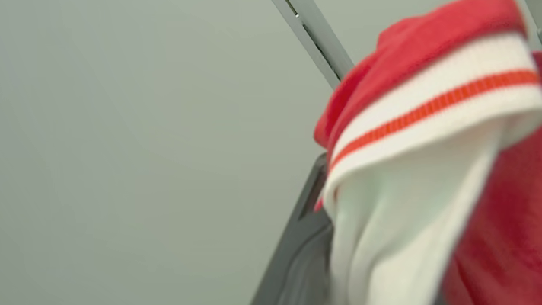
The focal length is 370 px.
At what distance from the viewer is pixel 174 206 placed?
1.721ft

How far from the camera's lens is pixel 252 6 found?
0.615m

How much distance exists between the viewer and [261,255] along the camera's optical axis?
581 mm

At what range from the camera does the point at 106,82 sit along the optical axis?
49.2cm

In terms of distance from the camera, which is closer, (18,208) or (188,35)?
(18,208)

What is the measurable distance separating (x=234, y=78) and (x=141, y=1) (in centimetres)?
16.1

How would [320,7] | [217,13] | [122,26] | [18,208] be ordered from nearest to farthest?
[18,208], [122,26], [217,13], [320,7]

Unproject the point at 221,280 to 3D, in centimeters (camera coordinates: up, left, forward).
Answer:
(-18.2, 6.8, 54.8)

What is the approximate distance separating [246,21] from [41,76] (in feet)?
0.959

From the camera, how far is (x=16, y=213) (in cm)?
43.4

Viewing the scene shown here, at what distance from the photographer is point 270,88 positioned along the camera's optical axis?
0.620 meters

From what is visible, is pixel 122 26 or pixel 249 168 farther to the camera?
pixel 249 168

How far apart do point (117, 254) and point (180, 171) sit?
4.89 inches

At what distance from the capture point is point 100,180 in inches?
18.88

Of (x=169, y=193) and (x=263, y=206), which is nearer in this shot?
(x=169, y=193)

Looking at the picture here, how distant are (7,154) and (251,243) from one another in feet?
1.041

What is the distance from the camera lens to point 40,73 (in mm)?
456

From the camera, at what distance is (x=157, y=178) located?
20.24 inches

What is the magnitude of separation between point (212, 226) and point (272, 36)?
1.055 ft

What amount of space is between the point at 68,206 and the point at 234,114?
0.243 m

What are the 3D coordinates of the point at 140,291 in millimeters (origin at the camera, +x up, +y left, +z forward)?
(-172, 159, 493)

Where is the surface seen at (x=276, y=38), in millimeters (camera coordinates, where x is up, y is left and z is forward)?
(195, -11, 634)

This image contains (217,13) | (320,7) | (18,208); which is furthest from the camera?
(320,7)
